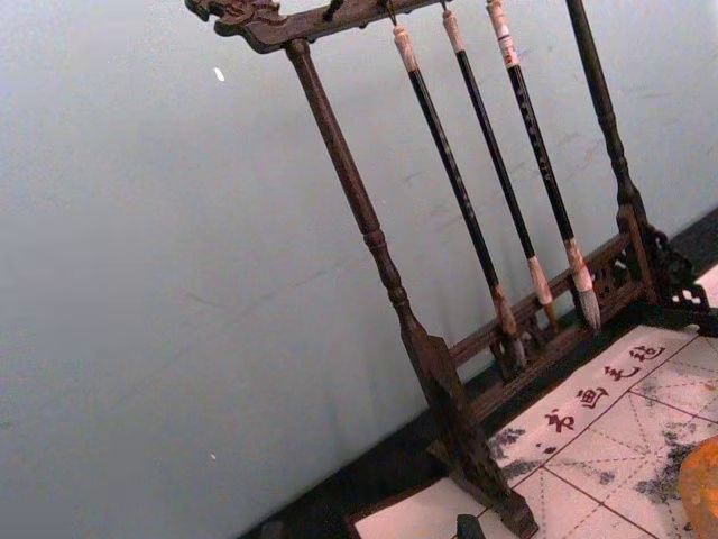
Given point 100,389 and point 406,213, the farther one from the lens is point 406,213.
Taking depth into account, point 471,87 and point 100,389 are 0.34 m apart.
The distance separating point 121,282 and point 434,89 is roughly 0.31 m.
